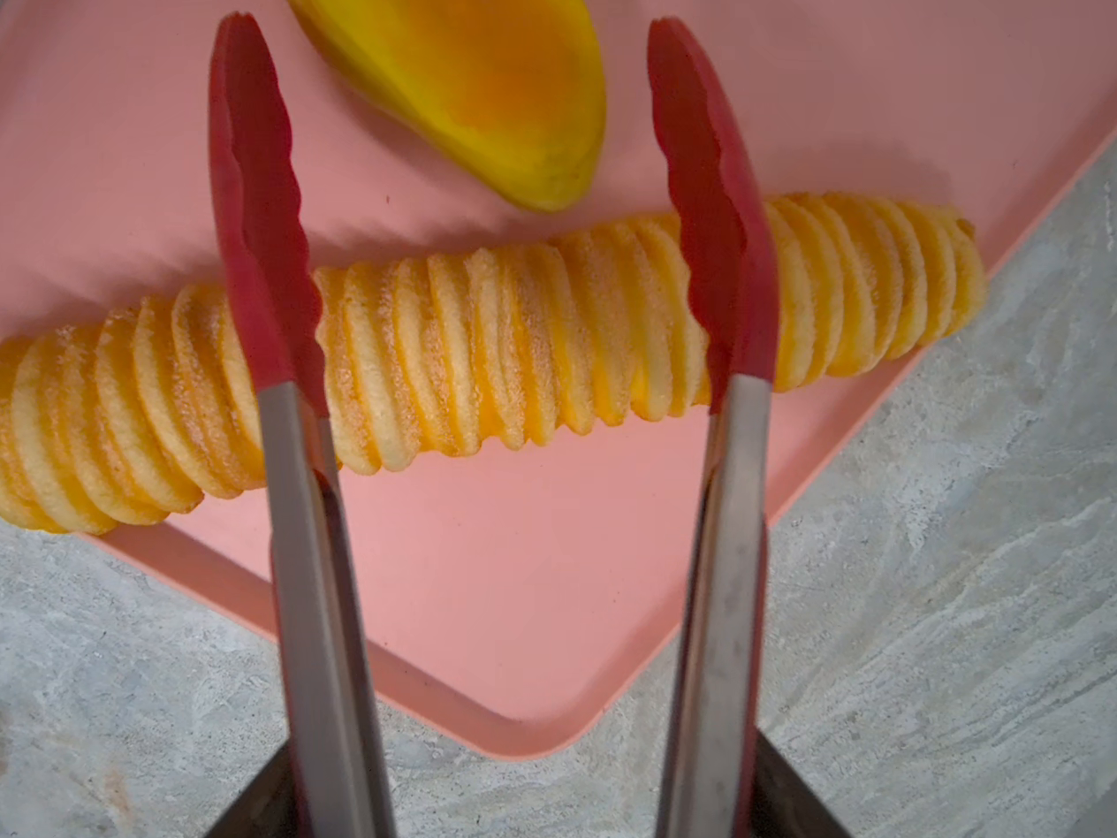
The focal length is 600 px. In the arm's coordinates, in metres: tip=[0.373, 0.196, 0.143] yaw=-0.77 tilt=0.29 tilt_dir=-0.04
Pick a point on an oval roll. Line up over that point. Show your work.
Oval roll: at (445, 13)
Where the gripper would land: (453, 467)
Offset right in the image: about -0.003 m
Offset up in the image: about 0.118 m
Image right, in the arm's axes = (cos(yaw), sin(yaw)) = (cos(-0.77), sin(-0.77)) = (0.718, -0.696)
Image up, in the arm's axes = (-sin(yaw), cos(yaw)) = (0.696, 0.718)
Move = offset right * image right + offset up * image up = -0.003 * (0.718, -0.696) + 0.118 * (0.696, 0.718) = (0.080, 0.087) m
New position = tip + move = (0.373, 0.196) + (0.080, 0.087) = (0.453, 0.283) m
Distance to move = sqrt(0.080^2 + 0.087^2) = 0.118 m
Lined up already (within 0.02 m)? 0.118 >= 0.02, so no
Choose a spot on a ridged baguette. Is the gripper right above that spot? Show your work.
Ridged baguette: at (457, 361)
Where the gripper would land: (453, 467)
Offset right in the image: about -0.001 m
Offset up in the image: about 0.042 m
Image right, in the arm's axes = (cos(yaw), sin(yaw)) = (cos(-0.77), sin(-0.77)) = (0.718, -0.696)
Image up, in the arm's axes = (-sin(yaw), cos(yaw)) = (0.696, 0.718)
Move = offset right * image right + offset up * image up = -0.001 * (0.718, -0.696) + 0.042 * (0.696, 0.718) = (0.029, 0.031) m
New position = tip + move = (0.373, 0.196) + (0.029, 0.031) = (0.402, 0.227) m
Distance to move = sqrt(0.029^2 + 0.031^2) = 0.042 m
Lined up (within 0.02 m)? 0.042 >= 0.02, so no
